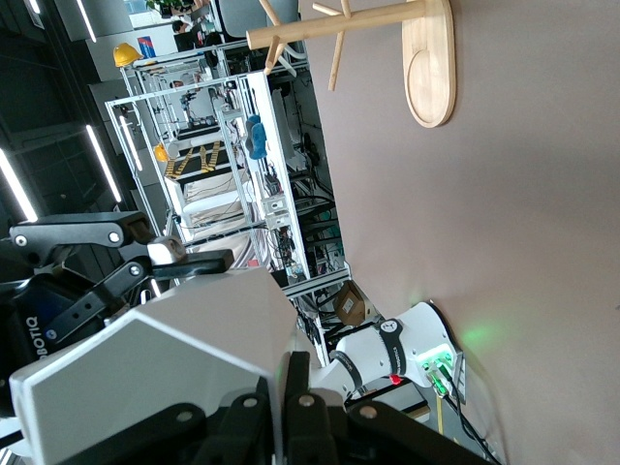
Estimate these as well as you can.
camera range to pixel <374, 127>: 92.1 centimetres
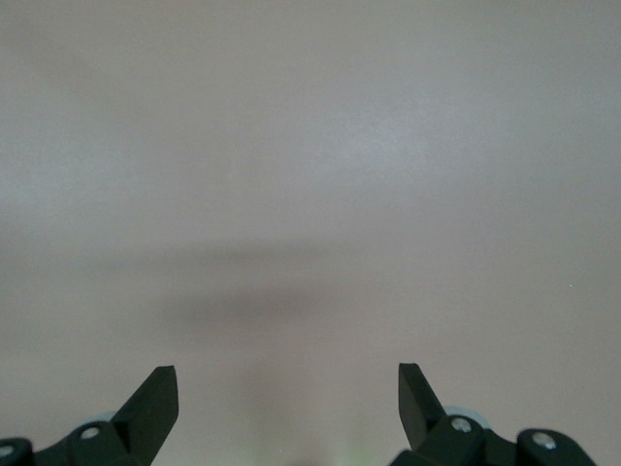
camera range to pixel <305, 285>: 66.0 centimetres
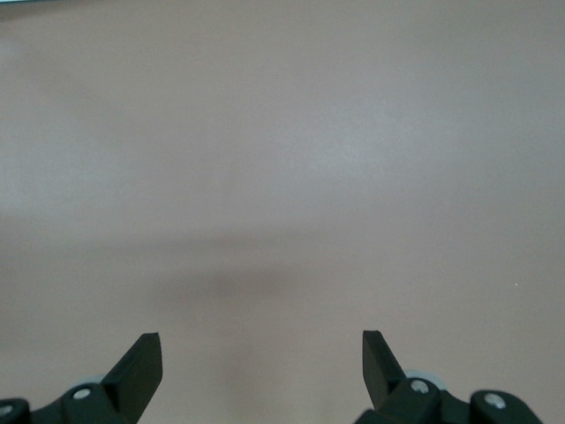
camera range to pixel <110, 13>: 64.5 centimetres
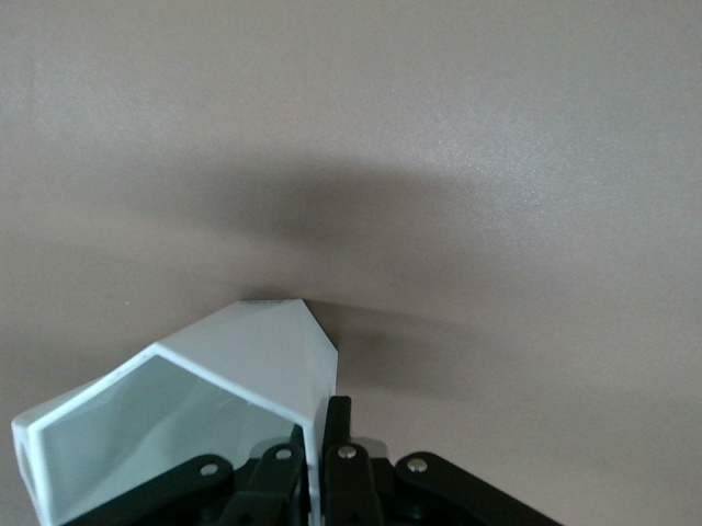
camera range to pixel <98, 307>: 22.7 centimetres
